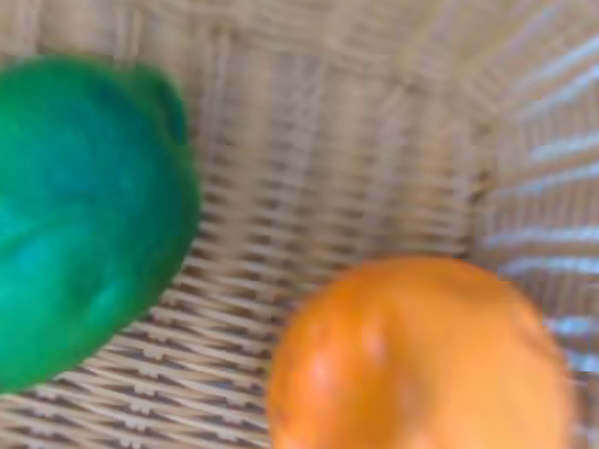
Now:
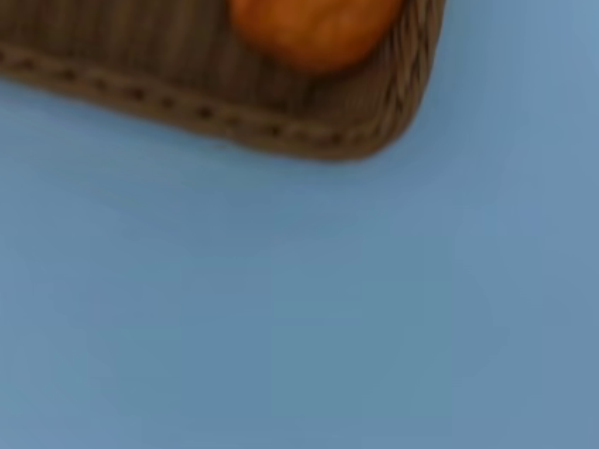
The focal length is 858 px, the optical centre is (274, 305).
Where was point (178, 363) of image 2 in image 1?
out of view
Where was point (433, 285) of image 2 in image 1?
out of view
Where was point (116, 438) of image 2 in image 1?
out of view
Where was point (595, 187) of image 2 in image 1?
out of view
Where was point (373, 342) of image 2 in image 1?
out of view
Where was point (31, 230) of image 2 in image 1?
out of view
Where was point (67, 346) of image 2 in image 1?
out of view
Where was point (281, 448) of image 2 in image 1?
out of view
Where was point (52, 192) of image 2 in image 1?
out of view
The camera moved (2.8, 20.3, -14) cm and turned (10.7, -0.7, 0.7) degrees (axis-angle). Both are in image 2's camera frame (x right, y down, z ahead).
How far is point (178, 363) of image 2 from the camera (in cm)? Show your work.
Same point in image 1: out of view, so can't triangulate
Depth by eye ≈ 37.7 cm
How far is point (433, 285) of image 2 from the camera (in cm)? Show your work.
Same point in image 1: out of view, so can't triangulate
Depth by eye ≈ 40.1 cm
